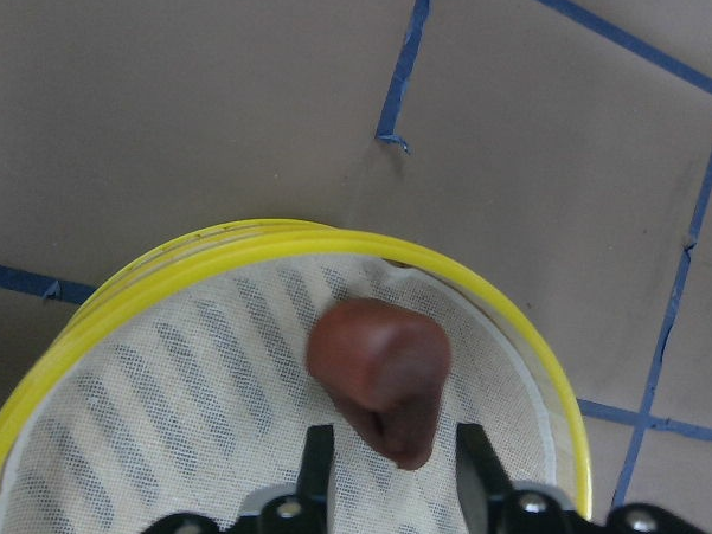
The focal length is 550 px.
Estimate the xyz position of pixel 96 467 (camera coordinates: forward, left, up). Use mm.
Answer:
(189, 90, -69)

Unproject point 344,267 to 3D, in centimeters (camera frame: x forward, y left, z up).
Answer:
(20.7, 0.4, 0.0)

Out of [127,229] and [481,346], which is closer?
[481,346]

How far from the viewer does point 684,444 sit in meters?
0.401

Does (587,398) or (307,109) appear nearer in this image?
(307,109)

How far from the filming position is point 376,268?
21.0cm

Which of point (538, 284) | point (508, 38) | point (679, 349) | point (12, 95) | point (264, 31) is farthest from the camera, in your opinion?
point (679, 349)

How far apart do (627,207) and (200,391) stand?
30.1 cm

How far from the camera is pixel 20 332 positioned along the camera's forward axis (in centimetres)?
25.5

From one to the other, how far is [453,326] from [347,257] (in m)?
0.053

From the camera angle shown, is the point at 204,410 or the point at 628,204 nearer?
the point at 204,410

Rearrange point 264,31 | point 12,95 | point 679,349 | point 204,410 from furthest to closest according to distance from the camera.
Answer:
point 679,349, point 264,31, point 12,95, point 204,410

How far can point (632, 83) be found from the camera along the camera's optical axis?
1.174ft

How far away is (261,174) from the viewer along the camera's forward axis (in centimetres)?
28.5

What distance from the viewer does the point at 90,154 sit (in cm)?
25.8

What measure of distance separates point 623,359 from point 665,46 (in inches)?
8.31

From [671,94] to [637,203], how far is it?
7.7 centimetres

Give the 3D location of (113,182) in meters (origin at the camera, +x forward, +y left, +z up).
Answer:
(0.263, 0.116, 0.040)

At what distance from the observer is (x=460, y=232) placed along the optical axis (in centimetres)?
32.6

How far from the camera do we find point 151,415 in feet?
0.637

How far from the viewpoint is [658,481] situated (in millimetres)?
395

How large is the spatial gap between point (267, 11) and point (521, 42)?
0.501ft

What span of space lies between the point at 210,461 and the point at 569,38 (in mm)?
314
